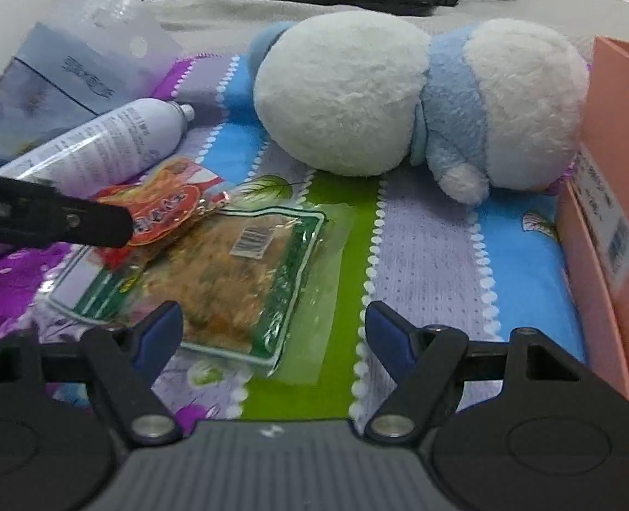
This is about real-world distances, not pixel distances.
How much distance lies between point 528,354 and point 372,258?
0.133 m

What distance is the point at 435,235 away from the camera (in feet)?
0.730

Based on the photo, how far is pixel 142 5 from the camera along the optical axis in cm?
29.0

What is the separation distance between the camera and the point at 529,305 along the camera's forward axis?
174 millimetres

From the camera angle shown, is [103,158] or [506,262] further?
[103,158]

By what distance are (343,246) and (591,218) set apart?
0.131 meters

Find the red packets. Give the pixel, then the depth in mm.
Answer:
[168, 206], 227 mm

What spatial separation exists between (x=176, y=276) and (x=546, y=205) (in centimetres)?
22.2

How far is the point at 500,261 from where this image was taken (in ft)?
0.650

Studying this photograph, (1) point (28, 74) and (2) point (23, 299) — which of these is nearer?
(2) point (23, 299)

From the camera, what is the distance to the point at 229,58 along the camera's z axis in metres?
0.359

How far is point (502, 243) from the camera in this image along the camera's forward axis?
0.208 metres

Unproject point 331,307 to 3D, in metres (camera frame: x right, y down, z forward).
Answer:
(0.008, 0.024, 0.188)

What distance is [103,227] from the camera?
138 mm

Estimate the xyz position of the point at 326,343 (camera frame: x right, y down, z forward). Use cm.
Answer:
(0.6, 3.8, 17.4)

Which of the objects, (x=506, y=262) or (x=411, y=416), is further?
(x=506, y=262)

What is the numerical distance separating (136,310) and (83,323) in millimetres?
31

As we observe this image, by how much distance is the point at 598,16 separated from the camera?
43.8cm
